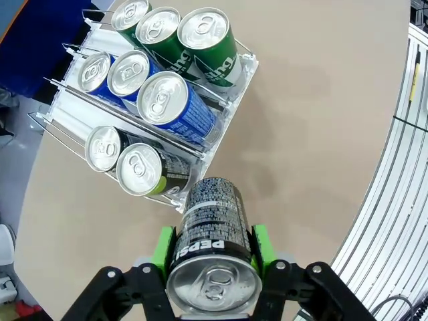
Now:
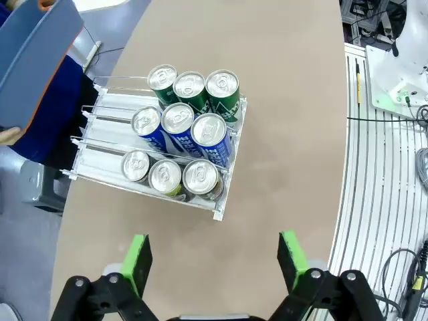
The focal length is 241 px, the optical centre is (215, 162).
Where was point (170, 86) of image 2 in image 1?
[134, 26]
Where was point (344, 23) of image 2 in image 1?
[411, 6]
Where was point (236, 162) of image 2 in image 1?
[222, 143]
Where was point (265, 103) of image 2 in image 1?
[284, 68]
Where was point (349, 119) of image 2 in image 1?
[394, 118]
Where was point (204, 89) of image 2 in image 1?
[176, 33]
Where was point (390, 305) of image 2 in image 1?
out of view
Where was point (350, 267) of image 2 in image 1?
hidden
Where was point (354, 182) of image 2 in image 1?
[377, 201]
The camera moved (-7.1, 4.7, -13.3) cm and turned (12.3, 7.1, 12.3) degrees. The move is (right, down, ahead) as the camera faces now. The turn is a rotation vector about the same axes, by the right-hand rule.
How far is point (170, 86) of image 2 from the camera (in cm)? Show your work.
Same point in image 1: (134, 26)
Lens distortion: too large to triangulate
Estimated depth ≈ 37.4 cm
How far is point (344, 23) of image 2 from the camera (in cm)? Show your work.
Same point in image 1: (411, 6)
Lens distortion: too large to triangulate
Estimated depth ≈ 151.3 cm
